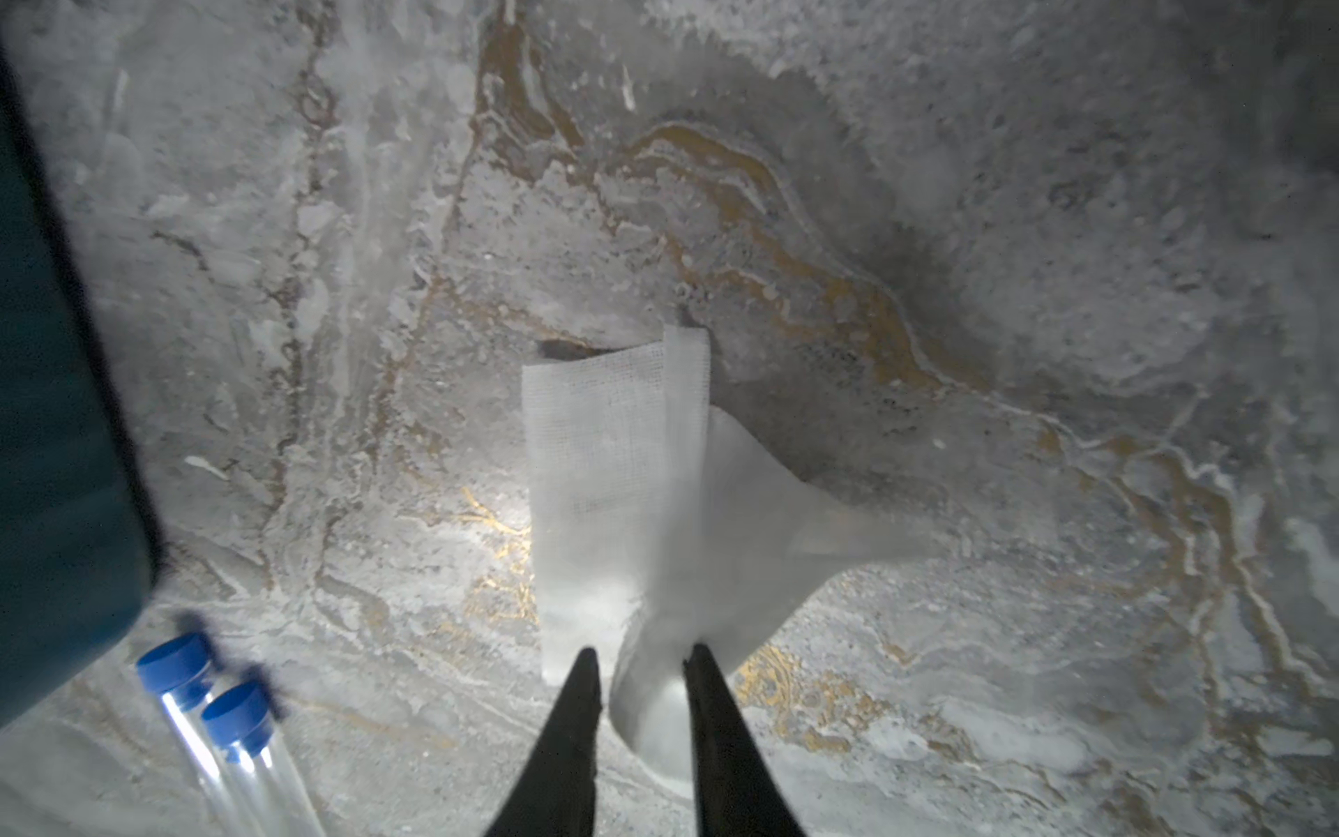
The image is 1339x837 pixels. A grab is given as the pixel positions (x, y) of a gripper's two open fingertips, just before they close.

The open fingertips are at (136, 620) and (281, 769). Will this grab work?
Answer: No

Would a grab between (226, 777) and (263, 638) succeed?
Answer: Yes

